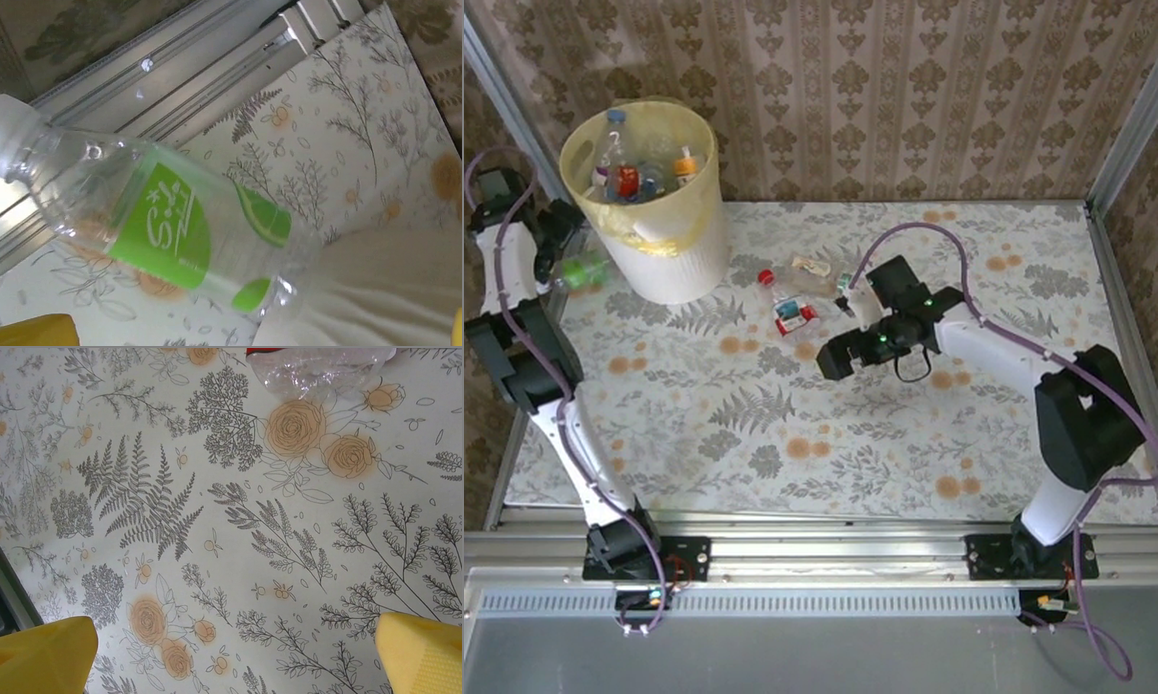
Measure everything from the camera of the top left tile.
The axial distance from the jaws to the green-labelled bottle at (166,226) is 62 millimeters.
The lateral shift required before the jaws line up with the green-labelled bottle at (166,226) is 38 millimeters to the left.
